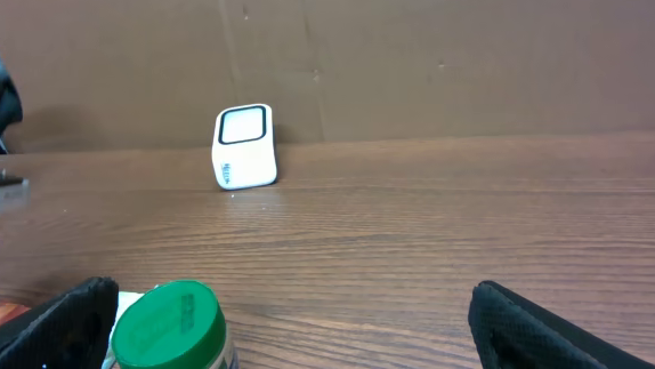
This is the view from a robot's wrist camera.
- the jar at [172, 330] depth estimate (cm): 22
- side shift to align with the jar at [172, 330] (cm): 7 to the left
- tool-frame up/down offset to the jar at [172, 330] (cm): 11 down
